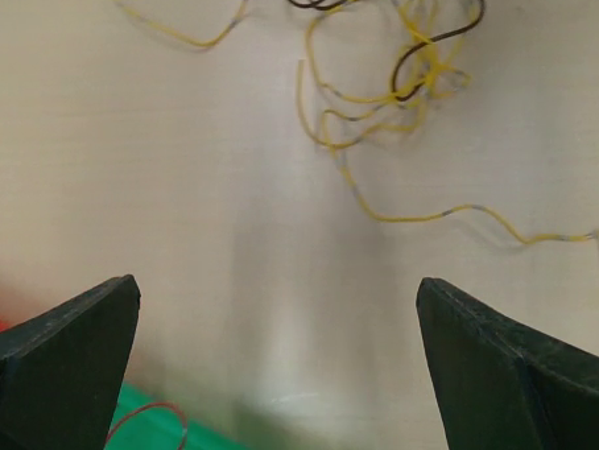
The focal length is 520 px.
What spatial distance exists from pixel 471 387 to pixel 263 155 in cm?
15.4

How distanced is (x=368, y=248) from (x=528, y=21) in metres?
0.120

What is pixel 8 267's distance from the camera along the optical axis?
24.8 centimetres

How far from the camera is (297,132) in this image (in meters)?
0.234

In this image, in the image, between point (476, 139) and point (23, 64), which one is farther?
point (23, 64)

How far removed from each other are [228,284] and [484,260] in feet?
0.368

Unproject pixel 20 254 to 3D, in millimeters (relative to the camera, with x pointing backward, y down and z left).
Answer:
(-248, 14, 135)

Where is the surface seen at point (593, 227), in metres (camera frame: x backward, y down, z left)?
(-0.214, 0.001, -0.122)

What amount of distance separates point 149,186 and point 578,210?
0.621ft

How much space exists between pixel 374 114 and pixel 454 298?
12.8cm

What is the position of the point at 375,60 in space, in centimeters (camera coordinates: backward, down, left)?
(-23.2, -7.4, -3.4)

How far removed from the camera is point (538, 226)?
0.713ft

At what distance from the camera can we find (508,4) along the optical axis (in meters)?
0.225

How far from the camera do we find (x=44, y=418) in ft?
0.311

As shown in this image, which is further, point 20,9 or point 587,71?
point 20,9

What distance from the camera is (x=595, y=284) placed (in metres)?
0.213

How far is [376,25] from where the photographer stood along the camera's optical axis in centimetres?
23.2

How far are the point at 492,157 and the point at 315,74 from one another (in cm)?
8.6

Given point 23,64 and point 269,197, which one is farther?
point 23,64

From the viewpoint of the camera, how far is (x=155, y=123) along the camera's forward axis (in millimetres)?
244

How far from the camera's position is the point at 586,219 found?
215mm
